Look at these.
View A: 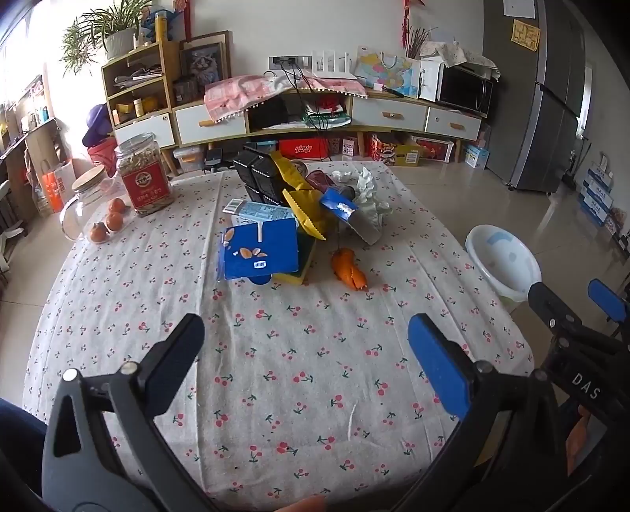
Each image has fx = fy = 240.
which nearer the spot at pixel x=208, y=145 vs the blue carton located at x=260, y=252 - The blue carton located at x=260, y=252.
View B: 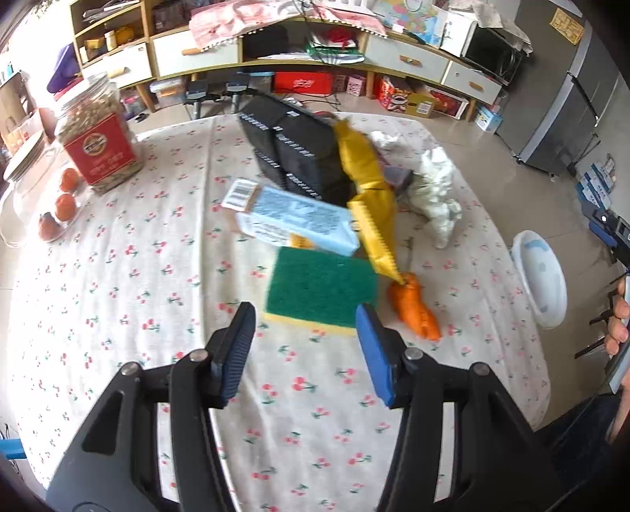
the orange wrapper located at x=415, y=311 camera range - 18.8 cm.
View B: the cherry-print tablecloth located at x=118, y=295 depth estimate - 17.9 cm.
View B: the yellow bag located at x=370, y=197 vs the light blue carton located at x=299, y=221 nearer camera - The yellow bag.
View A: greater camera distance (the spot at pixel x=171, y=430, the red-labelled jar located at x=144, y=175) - The red-labelled jar located at x=144, y=175.
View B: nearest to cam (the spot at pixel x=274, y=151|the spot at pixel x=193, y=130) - The spot at pixel x=274, y=151.
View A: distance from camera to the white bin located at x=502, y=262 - 40.6 cm.
